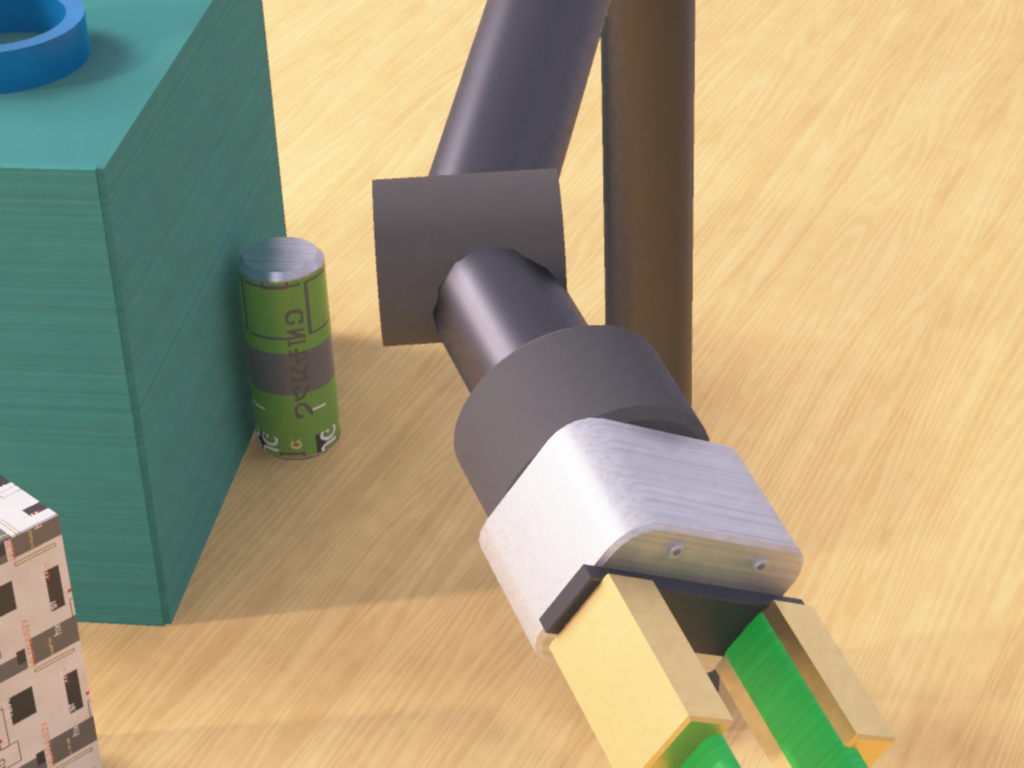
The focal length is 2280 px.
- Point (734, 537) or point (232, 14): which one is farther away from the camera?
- Point (232, 14) is the more distant one.
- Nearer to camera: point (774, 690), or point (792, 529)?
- Point (774, 690) is in front.
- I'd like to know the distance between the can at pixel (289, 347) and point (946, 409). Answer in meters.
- ~0.42 m
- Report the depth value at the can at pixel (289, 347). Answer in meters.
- Estimated at 1.38 m.
